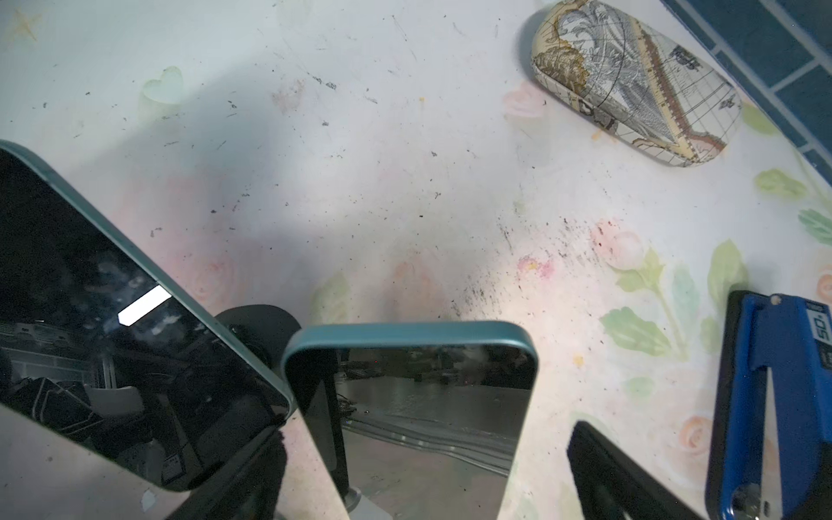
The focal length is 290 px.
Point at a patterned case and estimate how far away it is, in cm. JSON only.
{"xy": [613, 67], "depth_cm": 21.0}
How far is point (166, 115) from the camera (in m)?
0.238
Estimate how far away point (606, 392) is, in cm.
21.1
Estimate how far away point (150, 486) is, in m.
0.199
